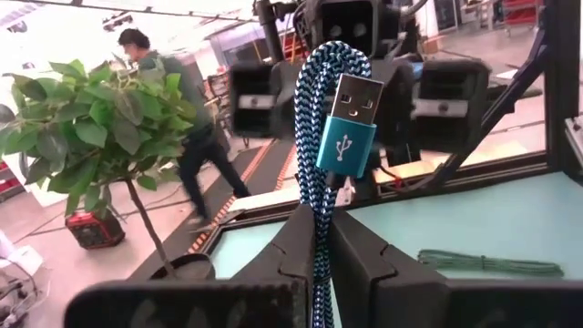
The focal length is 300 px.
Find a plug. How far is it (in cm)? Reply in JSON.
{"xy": [349, 128], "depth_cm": 9.0}
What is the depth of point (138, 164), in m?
0.36
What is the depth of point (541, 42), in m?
0.50
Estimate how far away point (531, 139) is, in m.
0.65
